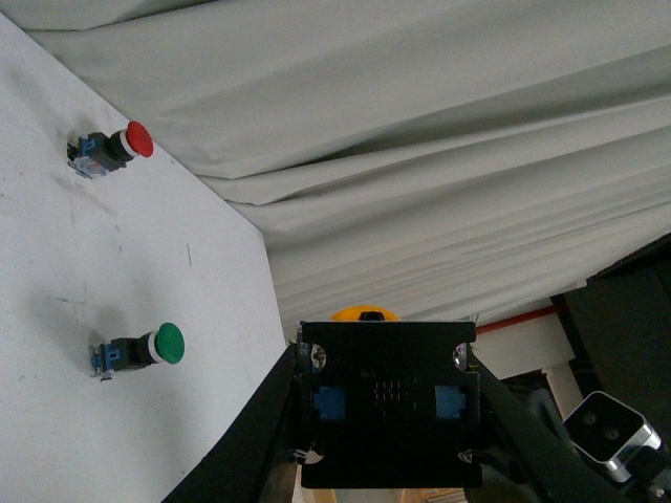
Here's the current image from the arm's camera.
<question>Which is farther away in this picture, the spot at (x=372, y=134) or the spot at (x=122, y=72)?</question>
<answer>The spot at (x=372, y=134) is deeper.</answer>
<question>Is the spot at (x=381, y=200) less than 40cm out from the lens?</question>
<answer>no</answer>
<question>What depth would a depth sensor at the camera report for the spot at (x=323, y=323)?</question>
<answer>Close to 7.9cm.</answer>
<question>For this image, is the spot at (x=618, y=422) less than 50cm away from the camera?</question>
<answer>yes</answer>
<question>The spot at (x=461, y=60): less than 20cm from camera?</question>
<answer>no</answer>
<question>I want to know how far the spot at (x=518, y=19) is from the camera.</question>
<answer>It's 50.7cm away.</answer>
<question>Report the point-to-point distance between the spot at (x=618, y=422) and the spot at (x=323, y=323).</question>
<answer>Around 29.0cm.</answer>
